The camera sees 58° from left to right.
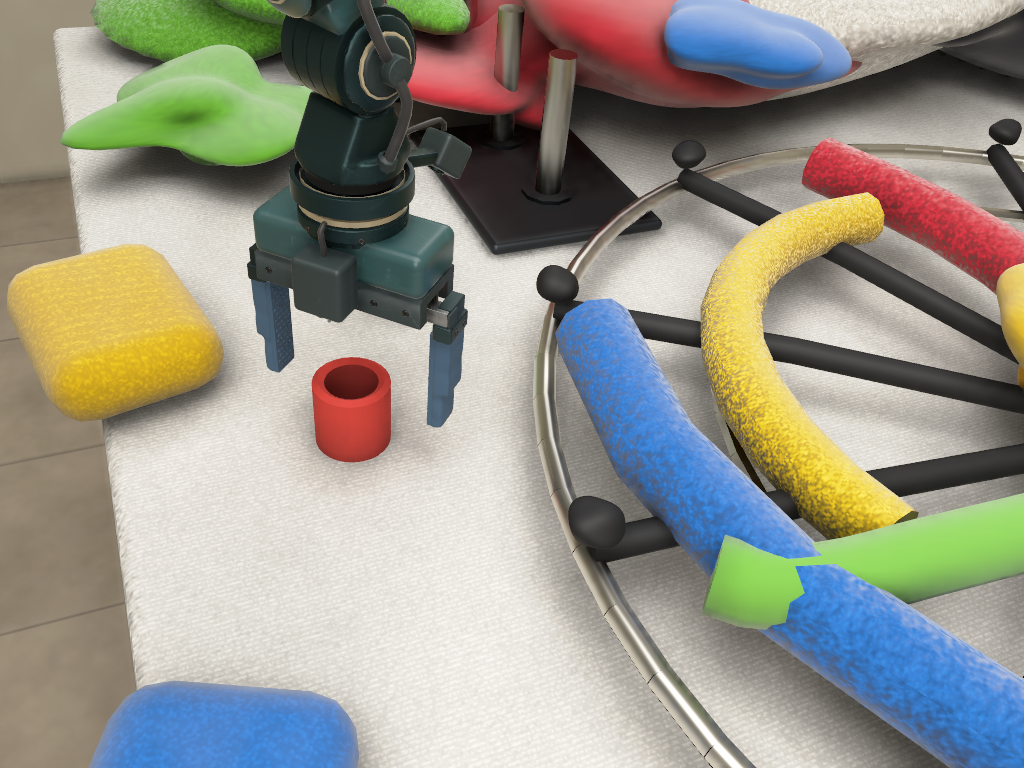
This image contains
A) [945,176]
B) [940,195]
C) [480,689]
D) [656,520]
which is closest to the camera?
[480,689]

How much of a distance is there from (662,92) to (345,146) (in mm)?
493

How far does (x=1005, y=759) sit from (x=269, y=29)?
1.018 metres

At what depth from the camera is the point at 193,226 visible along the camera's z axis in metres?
0.830

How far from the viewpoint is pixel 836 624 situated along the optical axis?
0.456 meters

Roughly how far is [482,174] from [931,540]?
0.586 m

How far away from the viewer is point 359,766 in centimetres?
46.2

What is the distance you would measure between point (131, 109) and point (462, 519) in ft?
1.750

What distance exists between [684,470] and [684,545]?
0.043 meters

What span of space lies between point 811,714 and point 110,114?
0.762 metres

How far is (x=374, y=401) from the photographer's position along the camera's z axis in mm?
596

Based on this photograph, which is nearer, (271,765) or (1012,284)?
(271,765)

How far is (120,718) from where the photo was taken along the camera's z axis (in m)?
0.418

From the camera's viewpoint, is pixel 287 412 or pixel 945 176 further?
pixel 945 176

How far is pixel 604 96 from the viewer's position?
113.3 cm

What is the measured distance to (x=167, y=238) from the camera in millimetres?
812

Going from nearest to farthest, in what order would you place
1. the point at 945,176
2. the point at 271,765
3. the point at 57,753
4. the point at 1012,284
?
1. the point at 271,765
2. the point at 1012,284
3. the point at 945,176
4. the point at 57,753

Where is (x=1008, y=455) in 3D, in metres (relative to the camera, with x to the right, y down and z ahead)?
(0.326, 0.047, 0.603)

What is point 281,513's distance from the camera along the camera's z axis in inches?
22.96

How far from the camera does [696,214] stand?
0.925 metres

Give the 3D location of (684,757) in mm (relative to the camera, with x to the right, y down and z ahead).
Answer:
(90, 196, 480)

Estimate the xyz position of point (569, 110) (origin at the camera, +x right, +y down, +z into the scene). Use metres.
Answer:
(0.053, -0.253, 0.847)

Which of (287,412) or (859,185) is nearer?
(287,412)
